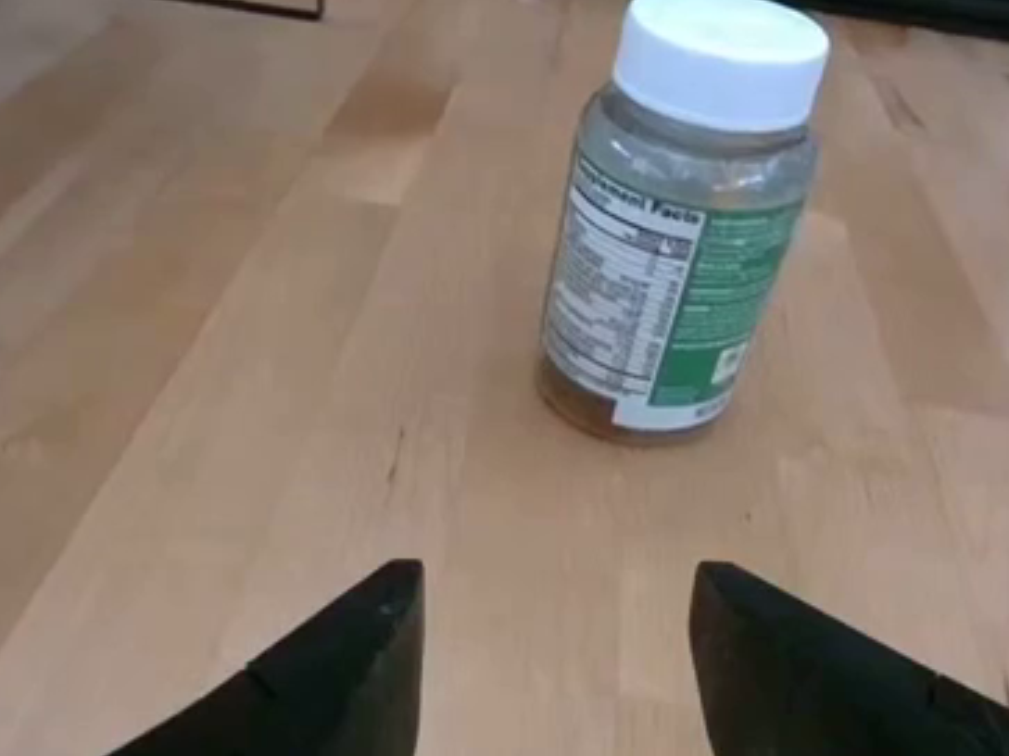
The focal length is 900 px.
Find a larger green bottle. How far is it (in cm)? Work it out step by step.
Location: (679, 220)
Edge pixels: (568, 179), (787, 252)
Span in the image = √((787 - 568)² + (252 - 179)²) = 231 px
Physical span ≈ 6.0 cm
Distance from the camera = focal length · physical span / span in the image = 900 · 6.0 / 231 = 23.4 cm
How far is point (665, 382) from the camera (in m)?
0.253
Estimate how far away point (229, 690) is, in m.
0.073
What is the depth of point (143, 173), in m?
0.359
